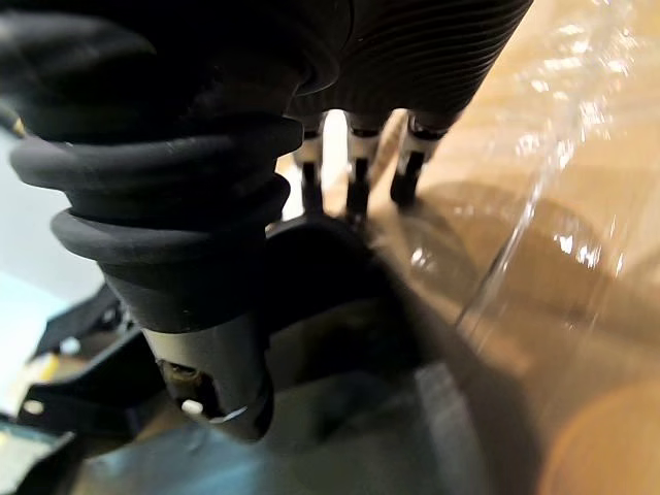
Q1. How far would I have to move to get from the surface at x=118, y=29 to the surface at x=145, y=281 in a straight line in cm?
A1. 4.1

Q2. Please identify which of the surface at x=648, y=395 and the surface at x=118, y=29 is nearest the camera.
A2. surface at x=118, y=29

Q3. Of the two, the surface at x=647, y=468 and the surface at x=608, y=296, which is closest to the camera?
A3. surface at x=647, y=468

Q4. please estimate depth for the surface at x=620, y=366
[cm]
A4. 11.9

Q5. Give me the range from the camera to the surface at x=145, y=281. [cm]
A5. 6.1

